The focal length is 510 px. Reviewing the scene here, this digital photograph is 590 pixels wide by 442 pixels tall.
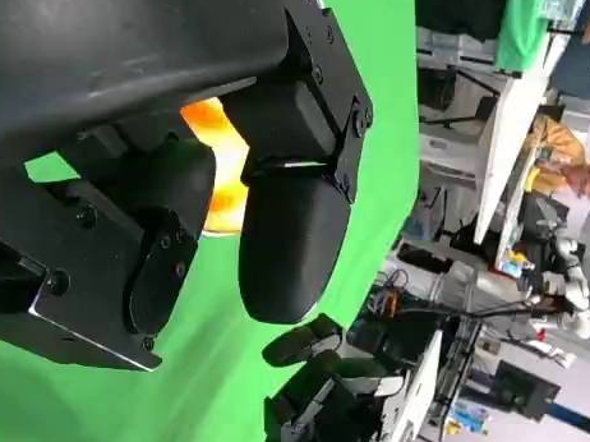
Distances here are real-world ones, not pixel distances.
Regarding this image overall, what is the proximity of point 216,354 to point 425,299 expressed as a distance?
2569 millimetres

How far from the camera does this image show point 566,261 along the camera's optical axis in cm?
238.1

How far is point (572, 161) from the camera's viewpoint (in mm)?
2898

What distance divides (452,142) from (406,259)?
1.759m

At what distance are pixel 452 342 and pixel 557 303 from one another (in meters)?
0.593

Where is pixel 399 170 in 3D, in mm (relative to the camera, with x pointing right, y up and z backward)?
(157, 77, -758)

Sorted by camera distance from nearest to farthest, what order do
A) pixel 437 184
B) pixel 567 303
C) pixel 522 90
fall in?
pixel 522 90
pixel 567 303
pixel 437 184

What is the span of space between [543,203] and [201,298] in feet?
8.243

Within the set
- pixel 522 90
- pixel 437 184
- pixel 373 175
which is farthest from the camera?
pixel 437 184

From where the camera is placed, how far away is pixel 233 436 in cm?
52.0

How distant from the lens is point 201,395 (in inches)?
17.42

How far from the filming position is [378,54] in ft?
1.856

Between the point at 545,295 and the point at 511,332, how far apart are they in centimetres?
30.3

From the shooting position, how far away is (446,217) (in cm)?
330.3

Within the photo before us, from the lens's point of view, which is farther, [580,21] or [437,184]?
[437,184]

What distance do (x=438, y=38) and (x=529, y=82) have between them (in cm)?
36.9

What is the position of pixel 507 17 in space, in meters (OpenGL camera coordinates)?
(0.405, 0.390, -0.935)

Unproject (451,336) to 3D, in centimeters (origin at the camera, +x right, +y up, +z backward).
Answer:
(85.5, -63.4, -276.8)

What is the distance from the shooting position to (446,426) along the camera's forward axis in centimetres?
273.8

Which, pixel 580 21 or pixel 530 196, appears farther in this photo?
pixel 530 196

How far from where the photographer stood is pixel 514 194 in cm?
238.1

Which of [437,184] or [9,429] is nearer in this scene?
[9,429]

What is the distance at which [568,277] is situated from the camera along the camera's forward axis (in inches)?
92.84
